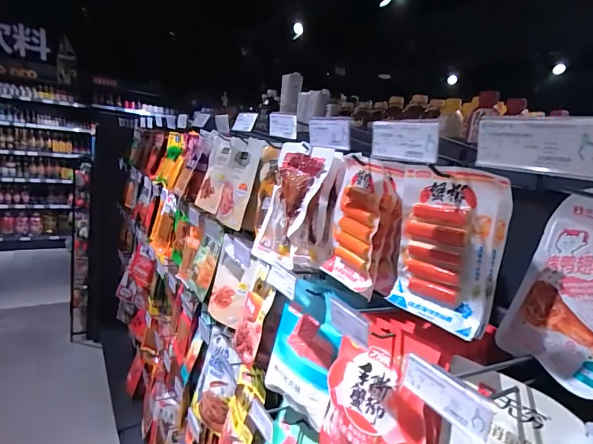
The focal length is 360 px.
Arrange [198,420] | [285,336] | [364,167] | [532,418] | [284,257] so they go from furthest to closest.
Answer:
[198,420], [285,336], [284,257], [364,167], [532,418]

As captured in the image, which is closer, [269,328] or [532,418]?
[532,418]

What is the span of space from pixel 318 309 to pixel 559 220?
42.1cm

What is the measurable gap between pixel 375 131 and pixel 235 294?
2.071 feet

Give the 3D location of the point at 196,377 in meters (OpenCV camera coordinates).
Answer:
(-0.315, 0.490, 1.145)

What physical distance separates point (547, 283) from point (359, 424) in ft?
1.138

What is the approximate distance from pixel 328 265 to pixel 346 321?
17.8 centimetres

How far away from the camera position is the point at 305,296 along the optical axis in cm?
72.2

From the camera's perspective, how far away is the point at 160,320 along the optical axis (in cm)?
169.3

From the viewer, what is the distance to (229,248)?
40.30 inches

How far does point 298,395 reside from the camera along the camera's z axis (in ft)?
2.293

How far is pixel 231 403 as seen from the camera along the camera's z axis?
99.1cm

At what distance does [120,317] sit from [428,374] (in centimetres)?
251.8

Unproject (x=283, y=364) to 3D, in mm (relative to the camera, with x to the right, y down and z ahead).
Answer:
(-27, 288, 736)

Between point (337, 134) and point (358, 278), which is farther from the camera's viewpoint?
point (358, 278)

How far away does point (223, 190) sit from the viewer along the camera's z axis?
980 millimetres

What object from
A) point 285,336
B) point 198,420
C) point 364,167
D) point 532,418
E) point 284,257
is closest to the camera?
point 532,418

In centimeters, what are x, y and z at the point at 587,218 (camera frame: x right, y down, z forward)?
(39.7, -0.5, 49.7)

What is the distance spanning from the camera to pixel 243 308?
0.924 meters

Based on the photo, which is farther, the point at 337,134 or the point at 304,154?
the point at 304,154

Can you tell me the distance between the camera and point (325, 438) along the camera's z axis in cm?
64.2

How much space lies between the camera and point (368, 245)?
1.910 feet

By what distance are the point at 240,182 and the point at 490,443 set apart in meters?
0.725
